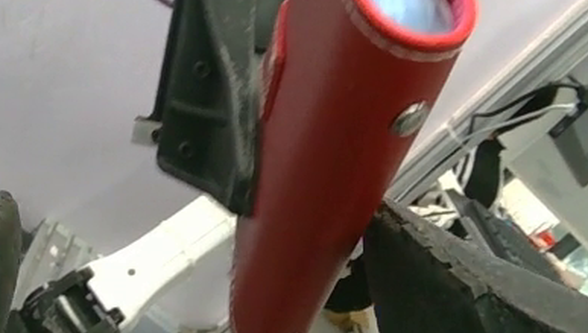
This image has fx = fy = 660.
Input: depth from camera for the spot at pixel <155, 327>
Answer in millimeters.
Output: 882
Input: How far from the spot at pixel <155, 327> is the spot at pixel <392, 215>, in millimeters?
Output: 804
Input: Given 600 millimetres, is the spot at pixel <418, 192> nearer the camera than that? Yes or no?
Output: No
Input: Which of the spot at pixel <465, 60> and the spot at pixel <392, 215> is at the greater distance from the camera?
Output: spot at pixel <465, 60>
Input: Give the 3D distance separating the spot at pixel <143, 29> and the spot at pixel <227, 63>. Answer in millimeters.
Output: 583
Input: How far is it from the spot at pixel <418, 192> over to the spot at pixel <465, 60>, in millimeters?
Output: 170
